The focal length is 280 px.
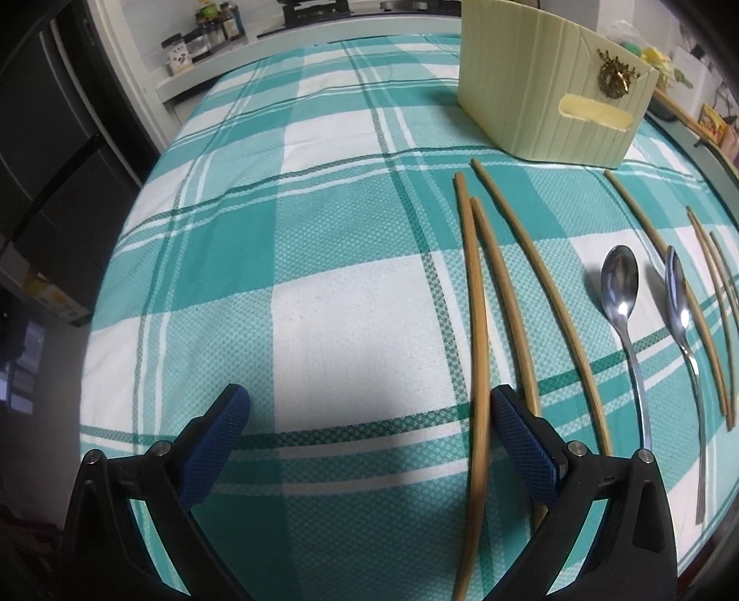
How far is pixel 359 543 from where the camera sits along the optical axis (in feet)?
0.281

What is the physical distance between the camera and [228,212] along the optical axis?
17.6 cm

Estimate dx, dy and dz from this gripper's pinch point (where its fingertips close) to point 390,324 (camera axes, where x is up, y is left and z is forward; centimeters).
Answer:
(2.7, -1.1, -0.3)

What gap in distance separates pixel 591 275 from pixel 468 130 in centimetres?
15.6

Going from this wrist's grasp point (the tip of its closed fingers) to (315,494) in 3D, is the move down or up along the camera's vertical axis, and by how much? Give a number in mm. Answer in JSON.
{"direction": "down", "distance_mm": 42}

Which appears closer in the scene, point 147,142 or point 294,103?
point 294,103

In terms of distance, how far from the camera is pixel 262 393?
0.389 feet

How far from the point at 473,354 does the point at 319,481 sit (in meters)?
0.084

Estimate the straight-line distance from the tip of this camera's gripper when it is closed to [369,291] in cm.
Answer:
4.2

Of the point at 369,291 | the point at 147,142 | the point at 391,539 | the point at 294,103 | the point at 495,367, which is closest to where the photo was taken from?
the point at 391,539

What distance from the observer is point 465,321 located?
12.5 centimetres

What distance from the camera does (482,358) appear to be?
0.377 feet

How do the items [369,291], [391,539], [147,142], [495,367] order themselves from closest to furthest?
[391,539] < [495,367] < [369,291] < [147,142]

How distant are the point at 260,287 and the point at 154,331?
0.257ft

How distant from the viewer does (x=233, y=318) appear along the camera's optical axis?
0.451ft

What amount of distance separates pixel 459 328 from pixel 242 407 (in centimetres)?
10.1

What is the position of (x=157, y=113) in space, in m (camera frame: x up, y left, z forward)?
(0.440, 0.479, 0.402)

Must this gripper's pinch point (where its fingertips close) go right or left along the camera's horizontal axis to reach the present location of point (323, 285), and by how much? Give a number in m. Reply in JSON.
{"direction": "left", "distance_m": 0.021}

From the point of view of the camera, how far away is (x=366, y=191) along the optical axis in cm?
16.9

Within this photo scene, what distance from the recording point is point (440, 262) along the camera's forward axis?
14.0 centimetres

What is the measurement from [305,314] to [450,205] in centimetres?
10.4

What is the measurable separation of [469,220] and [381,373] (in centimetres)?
9.7

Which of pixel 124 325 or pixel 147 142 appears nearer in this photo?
pixel 124 325

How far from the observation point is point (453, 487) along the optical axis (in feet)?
0.306

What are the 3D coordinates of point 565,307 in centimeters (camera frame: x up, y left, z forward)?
(-0.1, -9.9, 11.8)

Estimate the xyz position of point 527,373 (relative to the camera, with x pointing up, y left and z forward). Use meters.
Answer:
(-0.029, -0.069, 0.107)

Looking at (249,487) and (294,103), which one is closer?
(249,487)
